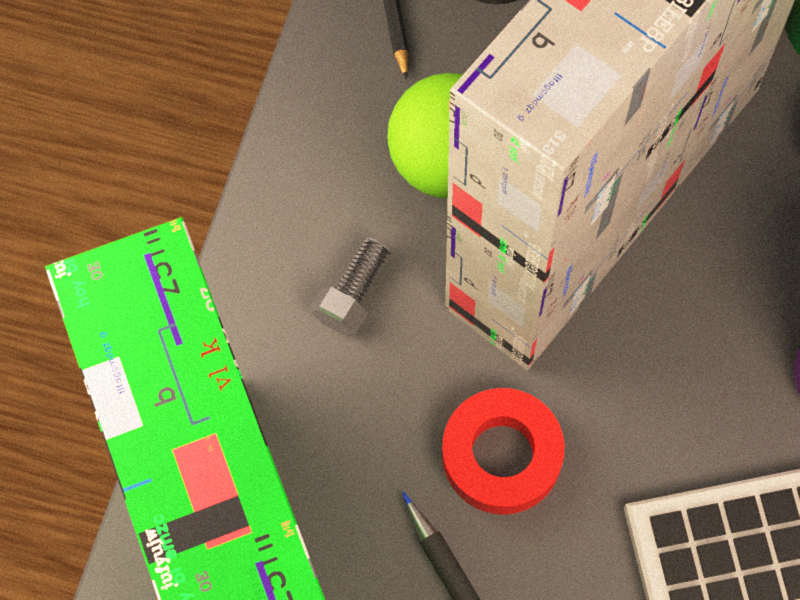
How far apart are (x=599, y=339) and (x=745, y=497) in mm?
113

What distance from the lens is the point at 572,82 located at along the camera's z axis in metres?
0.64

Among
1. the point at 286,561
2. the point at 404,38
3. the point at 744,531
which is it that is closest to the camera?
the point at 286,561

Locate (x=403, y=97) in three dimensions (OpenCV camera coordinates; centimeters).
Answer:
(0.2, -10.7, 87.8)

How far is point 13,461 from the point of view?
1.59m

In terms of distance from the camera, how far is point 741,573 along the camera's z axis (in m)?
0.82

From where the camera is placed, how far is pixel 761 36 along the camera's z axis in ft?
2.69

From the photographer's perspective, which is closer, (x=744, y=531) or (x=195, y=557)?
(x=195, y=557)

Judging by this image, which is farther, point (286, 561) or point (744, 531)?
point (744, 531)

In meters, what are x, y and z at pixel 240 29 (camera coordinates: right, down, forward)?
(-0.167, -0.283, 1.742)

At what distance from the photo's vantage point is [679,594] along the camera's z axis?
818mm

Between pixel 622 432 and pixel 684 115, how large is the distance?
0.18 meters

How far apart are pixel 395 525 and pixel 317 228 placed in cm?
16.9

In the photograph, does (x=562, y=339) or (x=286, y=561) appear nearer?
(x=286, y=561)

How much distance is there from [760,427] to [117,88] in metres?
1.02

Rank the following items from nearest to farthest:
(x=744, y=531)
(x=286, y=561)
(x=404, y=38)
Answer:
1. (x=286, y=561)
2. (x=744, y=531)
3. (x=404, y=38)

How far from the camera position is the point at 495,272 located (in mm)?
782

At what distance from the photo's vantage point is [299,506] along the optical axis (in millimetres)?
853

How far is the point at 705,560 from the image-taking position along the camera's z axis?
823 millimetres

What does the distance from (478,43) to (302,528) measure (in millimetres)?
293

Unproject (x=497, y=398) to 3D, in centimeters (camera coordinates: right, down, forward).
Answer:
(5.0, 5.0, 85.1)

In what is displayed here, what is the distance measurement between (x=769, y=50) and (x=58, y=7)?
1059 millimetres

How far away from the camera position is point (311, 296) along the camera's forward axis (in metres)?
0.89
